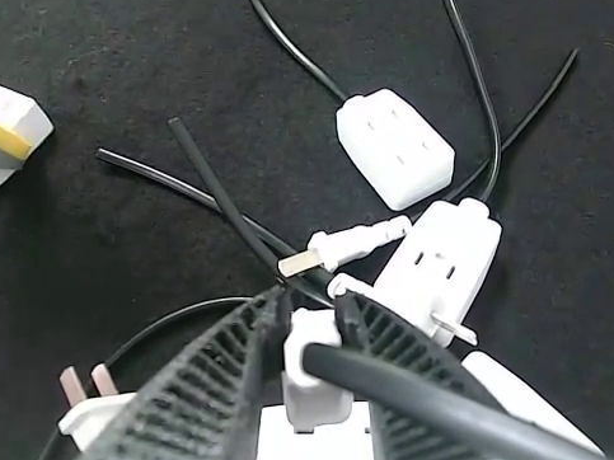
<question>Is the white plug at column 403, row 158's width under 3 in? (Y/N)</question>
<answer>Y</answer>
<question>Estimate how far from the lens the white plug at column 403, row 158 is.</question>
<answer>8.8 in or so.</answer>
